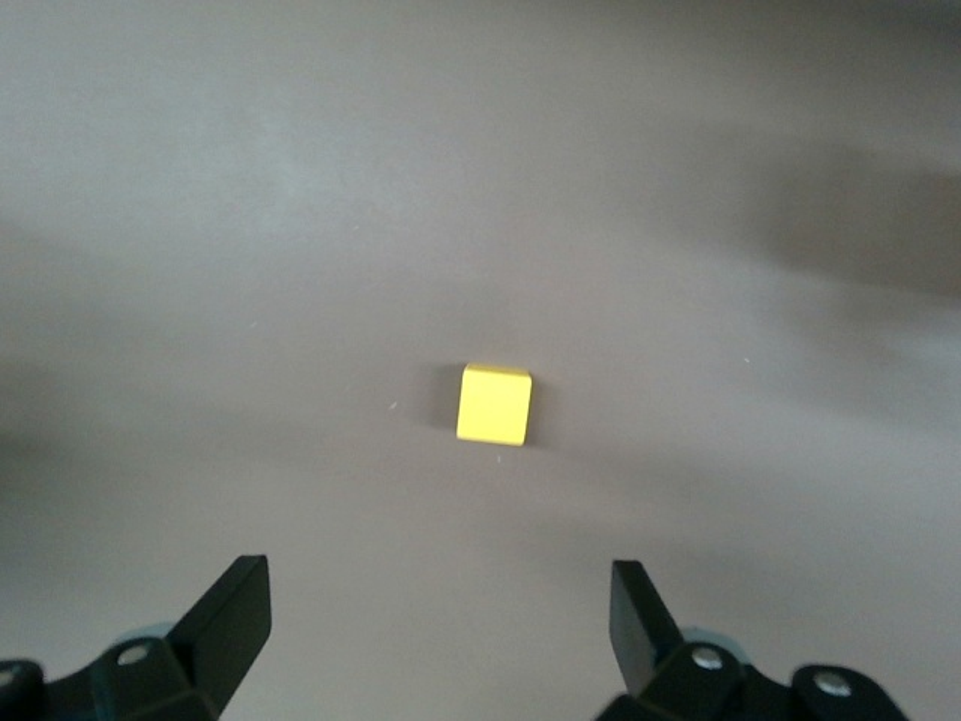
Q1. What's the range from the camera to the yellow block? Reply in plain English.
A1. It's 16.7 inches away.

Q2. How wide does the hand have to open to take the yellow block? Reply in plain English.
A2. 1.9 inches wide.

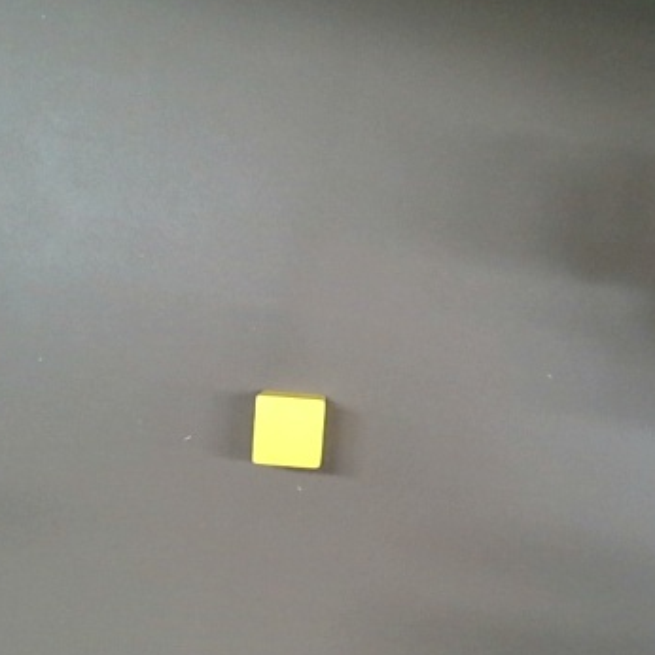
Q3. What's the range from the camera to the yellow block? Reply in plain English.
A3. It's 20.8 inches away.

